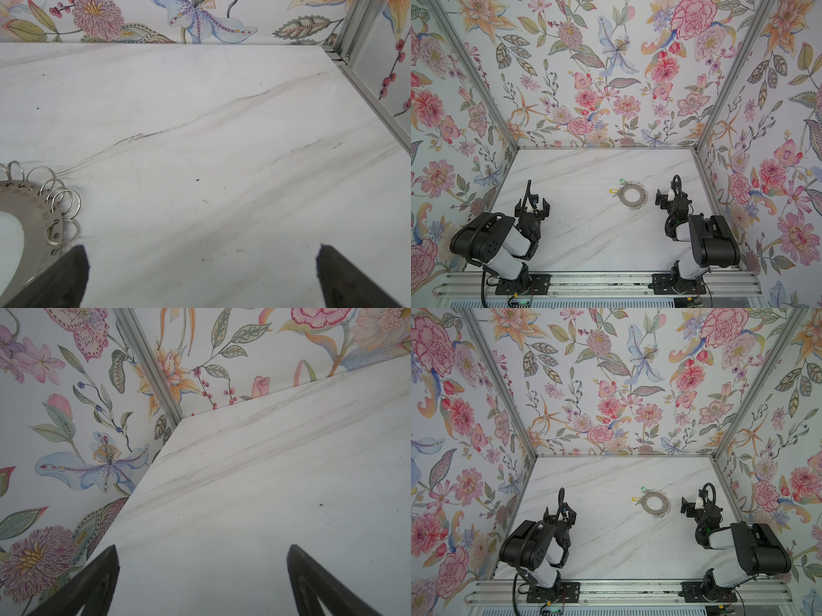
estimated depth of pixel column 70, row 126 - 26 cm
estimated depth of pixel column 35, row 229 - 19 cm
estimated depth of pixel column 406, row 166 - 24 cm
